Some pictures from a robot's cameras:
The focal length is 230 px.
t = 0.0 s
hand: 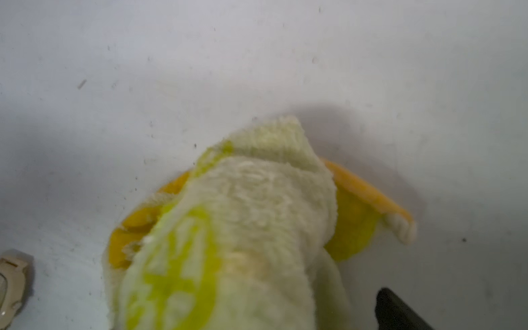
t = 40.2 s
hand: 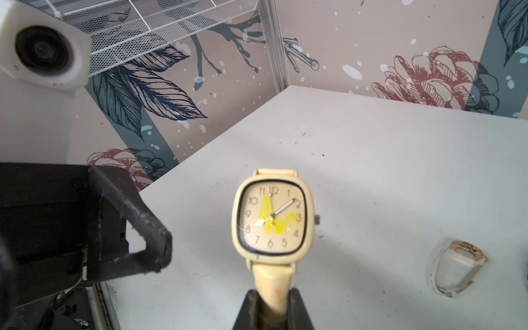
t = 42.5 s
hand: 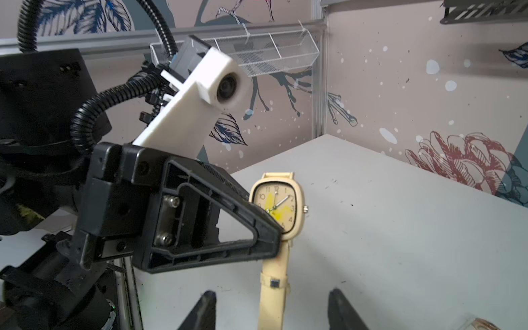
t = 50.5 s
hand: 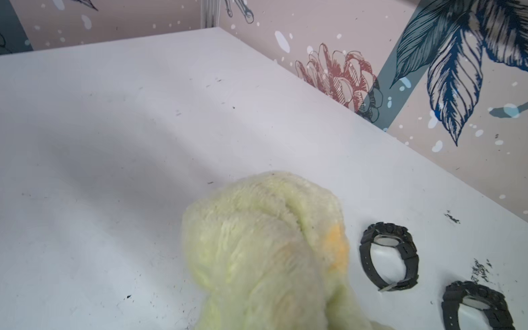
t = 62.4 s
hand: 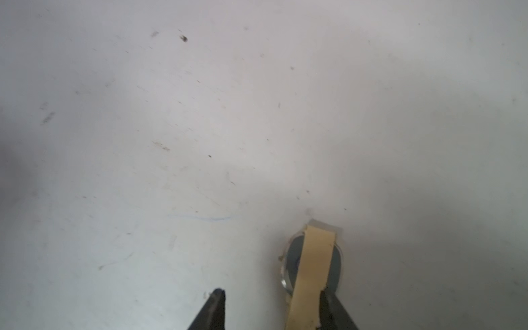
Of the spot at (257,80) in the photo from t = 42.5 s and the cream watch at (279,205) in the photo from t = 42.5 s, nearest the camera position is the cream watch at (279,205) in the photo from t = 42.5 s.
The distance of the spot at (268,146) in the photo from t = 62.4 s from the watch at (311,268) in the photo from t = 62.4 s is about 2.9 inches.
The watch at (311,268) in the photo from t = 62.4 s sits 4.6 inches from the camera.
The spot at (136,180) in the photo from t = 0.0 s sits 5.8 inches from the camera.
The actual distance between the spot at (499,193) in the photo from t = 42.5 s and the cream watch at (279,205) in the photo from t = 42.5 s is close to 25.8 inches.
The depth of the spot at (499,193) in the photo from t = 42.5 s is 19.7 inches.
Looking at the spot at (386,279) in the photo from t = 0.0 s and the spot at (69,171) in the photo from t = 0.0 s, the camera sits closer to the spot at (386,279) in the photo from t = 0.0 s.
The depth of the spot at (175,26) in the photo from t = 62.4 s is 7.3 inches.
